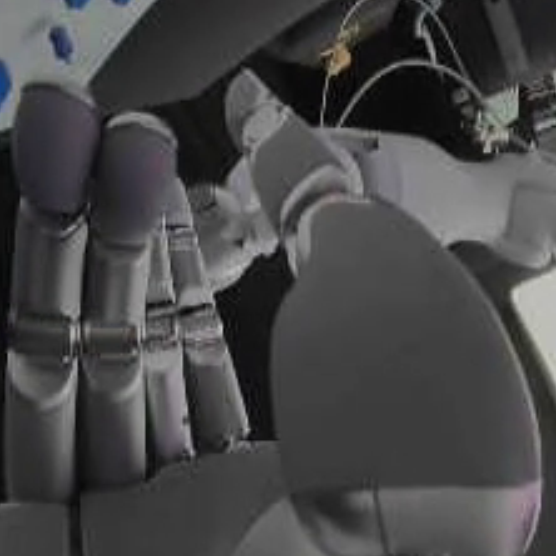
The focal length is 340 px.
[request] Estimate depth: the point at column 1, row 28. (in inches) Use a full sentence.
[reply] The range from the camera to the point at column 1, row 28 is 5.8 in.
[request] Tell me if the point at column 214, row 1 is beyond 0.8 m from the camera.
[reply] no
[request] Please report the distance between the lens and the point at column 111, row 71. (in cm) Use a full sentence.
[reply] In camera coordinates, the point at column 111, row 71 has a depth of 33.8 cm.
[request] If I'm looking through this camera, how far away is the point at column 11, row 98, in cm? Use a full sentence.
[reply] The point at column 11, row 98 sits 22.7 cm from the camera.
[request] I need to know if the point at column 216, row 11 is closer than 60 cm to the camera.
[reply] yes
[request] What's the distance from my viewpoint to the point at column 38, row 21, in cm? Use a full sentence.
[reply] From the viewpoint of this photo, the point at column 38, row 21 is 16.8 cm away.
